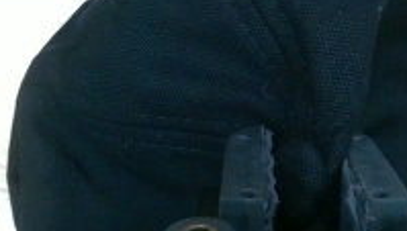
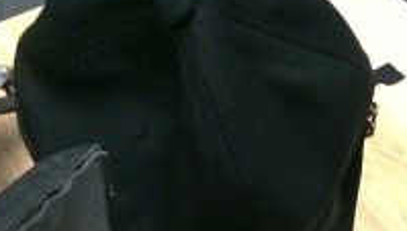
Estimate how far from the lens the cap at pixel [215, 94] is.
16.1 centimetres or so.
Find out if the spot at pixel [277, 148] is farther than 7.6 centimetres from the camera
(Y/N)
Y
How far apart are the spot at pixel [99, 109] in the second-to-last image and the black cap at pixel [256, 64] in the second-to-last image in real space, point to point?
I get 4.4 centimetres.
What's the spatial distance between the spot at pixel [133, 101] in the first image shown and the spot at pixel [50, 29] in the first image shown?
Roughly 10.7 centimetres.
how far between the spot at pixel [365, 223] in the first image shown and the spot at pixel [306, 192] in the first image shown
About 1.8 centimetres, straight-line.
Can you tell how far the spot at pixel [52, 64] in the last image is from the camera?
Approximately 20.3 centimetres.
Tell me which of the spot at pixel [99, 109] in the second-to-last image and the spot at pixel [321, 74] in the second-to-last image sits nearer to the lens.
The spot at pixel [321, 74] in the second-to-last image.
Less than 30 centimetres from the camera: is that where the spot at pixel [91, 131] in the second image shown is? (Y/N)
Y
